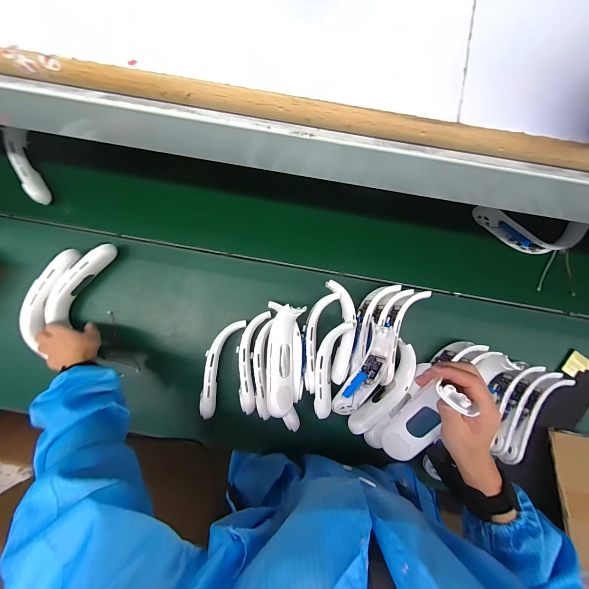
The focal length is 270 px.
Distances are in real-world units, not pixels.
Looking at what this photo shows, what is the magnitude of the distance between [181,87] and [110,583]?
1.088 ft

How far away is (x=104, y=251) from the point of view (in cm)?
53.0

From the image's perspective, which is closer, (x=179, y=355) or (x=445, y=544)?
(x=445, y=544)

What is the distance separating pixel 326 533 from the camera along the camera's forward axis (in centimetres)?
24.0

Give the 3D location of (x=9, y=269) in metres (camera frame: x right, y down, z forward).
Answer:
(-0.655, -0.058, 0.623)

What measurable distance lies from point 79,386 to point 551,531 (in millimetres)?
576

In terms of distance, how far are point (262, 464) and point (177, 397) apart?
0.703 feet

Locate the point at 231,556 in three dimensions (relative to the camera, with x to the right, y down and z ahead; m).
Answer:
(-0.057, 0.238, 0.247)

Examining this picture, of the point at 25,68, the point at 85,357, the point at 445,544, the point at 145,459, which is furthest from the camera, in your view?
the point at 145,459

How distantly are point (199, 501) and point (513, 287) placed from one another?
78.6 centimetres

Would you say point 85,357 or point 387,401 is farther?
point 387,401

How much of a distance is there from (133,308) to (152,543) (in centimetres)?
42.9

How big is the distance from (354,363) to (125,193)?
68.5cm

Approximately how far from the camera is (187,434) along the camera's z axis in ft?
1.795

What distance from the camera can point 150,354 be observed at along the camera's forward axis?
0.561 m

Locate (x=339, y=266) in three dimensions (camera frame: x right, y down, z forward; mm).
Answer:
(144, -91, 874)

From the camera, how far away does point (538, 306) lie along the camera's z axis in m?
0.602

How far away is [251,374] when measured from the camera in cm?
52.0

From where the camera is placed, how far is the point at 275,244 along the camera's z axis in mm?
908

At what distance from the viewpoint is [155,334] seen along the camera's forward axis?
0.564 metres

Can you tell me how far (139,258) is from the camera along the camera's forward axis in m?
0.563

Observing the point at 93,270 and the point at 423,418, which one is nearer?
the point at 423,418

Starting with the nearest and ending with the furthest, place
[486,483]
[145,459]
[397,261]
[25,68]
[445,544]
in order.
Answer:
[25,68] < [445,544] < [486,483] < [145,459] < [397,261]
